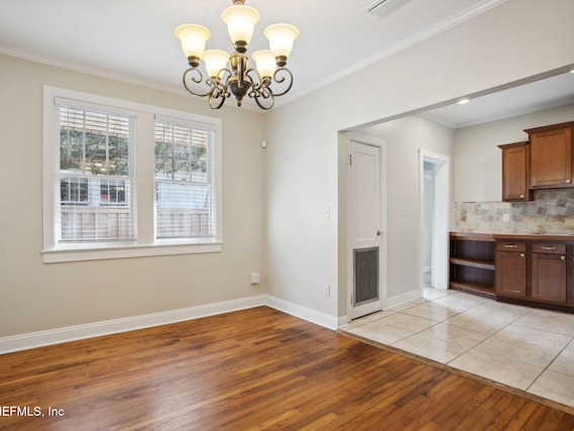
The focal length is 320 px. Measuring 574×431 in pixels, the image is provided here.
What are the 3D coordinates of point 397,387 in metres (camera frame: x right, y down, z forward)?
(0.83, 1.29, 2.46)

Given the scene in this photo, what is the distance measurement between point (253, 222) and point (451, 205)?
3.60 metres

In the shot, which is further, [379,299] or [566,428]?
[379,299]

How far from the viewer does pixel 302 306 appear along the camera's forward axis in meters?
4.13

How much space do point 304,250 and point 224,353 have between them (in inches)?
63.9

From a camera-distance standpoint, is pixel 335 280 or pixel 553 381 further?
pixel 335 280

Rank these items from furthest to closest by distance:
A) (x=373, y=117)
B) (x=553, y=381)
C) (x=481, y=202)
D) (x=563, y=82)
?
(x=481, y=202) > (x=563, y=82) > (x=373, y=117) > (x=553, y=381)

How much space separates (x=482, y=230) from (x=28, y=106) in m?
6.51

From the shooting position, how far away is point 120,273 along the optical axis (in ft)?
11.6

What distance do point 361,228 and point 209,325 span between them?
7.17 ft

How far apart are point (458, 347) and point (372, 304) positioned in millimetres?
1196

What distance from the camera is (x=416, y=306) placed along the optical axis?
4.57 m

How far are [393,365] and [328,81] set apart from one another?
3010mm

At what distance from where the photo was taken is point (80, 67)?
328 cm

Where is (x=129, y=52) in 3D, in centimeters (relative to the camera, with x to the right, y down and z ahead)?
(-152, -156, 305)

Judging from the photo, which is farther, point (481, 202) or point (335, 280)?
point (481, 202)

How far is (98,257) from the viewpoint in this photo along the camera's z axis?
3.39m

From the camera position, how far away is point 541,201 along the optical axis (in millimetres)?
4991

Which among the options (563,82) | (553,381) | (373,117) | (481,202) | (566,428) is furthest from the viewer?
(481,202)

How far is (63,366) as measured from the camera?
106 inches

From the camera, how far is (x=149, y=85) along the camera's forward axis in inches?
146

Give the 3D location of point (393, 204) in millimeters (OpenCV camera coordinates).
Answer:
(1484, -155, 4550)

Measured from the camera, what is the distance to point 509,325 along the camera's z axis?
3824 mm
